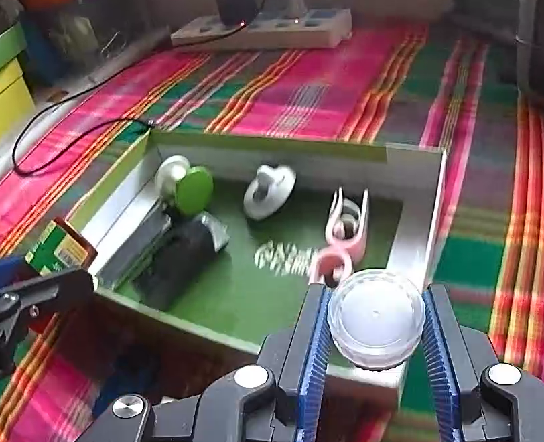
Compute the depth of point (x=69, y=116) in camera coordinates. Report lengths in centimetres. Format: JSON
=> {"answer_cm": 50.3}
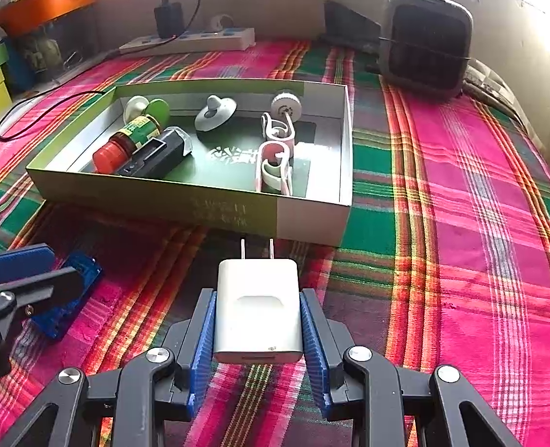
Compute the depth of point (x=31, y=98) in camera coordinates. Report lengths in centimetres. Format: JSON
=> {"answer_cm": 39.9}
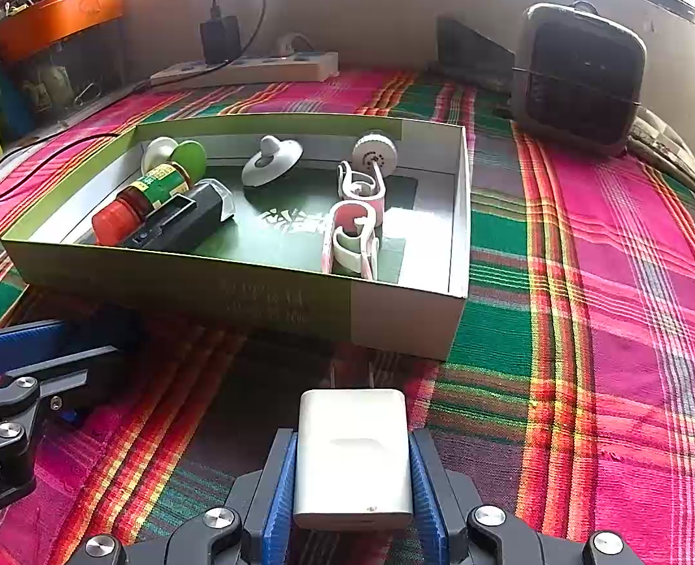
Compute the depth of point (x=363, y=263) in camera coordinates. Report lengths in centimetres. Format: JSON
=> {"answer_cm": 16.3}
